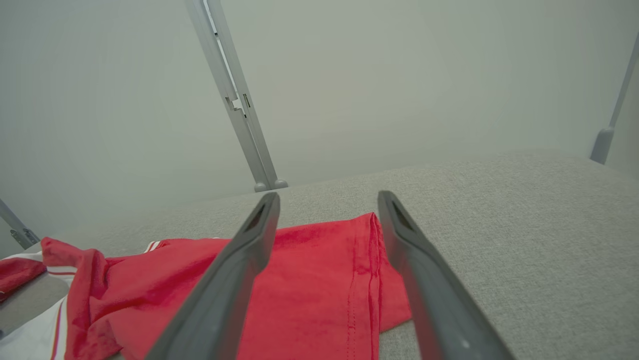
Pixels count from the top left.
From the look of it, point [517, 162] is 357 millimeters from the camera.
Point [488, 60] and point [337, 140] are 405 millimeters apart.
Point [505, 31] appears at a camera distance of 537 millimeters.
Seen from the camera, of point [494, 222] and point [488, 60] the further one is point [488, 60].
